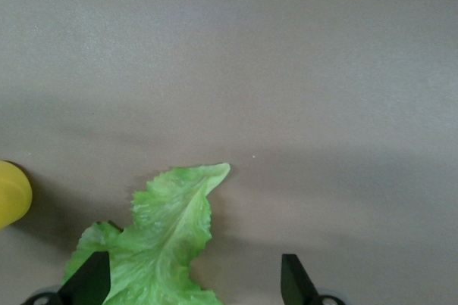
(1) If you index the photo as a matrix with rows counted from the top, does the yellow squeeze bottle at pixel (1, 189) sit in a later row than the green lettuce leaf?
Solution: No.
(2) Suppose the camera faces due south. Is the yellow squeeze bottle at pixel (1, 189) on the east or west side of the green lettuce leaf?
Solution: East.
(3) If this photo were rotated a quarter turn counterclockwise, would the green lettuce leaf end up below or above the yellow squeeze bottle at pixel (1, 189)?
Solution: Above.
